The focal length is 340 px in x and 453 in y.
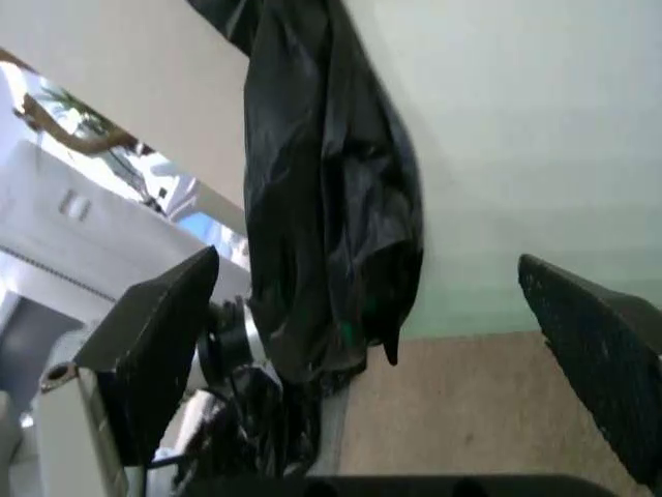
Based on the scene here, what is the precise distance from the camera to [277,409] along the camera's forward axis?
94.8 centimetres

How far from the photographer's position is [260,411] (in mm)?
950

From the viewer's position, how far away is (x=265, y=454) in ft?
3.11

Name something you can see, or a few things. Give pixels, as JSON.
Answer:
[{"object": "bag", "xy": [322, 207]}]

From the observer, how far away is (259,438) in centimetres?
95.2
